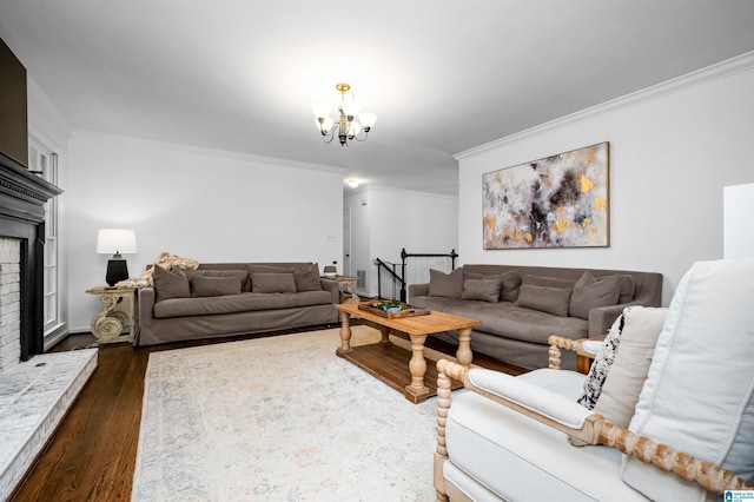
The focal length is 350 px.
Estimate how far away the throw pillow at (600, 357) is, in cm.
113.5
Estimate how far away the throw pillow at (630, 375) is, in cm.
99.8
